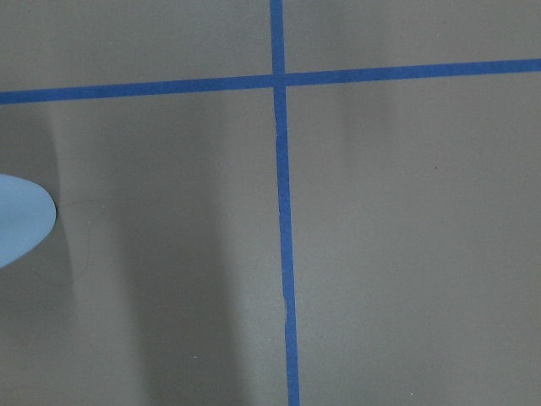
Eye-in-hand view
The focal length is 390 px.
> What's the z-distance of the point at (459, 72) from the camera in mm? Roughly is fine.
314 millimeters
> the depth at the point at (264, 209) in mm? Roughly is fine.
330 millimeters
> How far away does the point at (376, 19) sit from the point where this was shot in mm? Roughly is fine.
311 millimeters
> Give me the range from the camera to the point at (289, 377). I need it in mm. Roughly is fine.
348 millimeters
> Judging from the image, how far is the point at (376, 19) from the point at (289, 377) in mm? Roughly is fine.
312 millimeters
> Camera distance of the point at (24, 351) in mm? Roughly is fine.
349 millimeters
